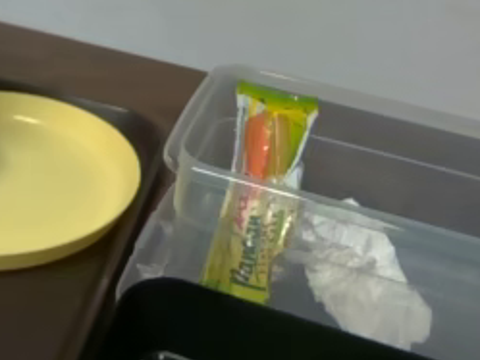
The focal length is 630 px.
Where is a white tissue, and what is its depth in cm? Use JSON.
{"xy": [367, 297], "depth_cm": 32.8}
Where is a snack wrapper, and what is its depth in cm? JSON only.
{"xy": [278, 114], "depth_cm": 35.0}
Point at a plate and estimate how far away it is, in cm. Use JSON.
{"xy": [2, 185], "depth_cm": 39.9}
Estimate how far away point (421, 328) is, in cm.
32.6
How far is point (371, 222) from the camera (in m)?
0.30
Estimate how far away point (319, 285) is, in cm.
32.8
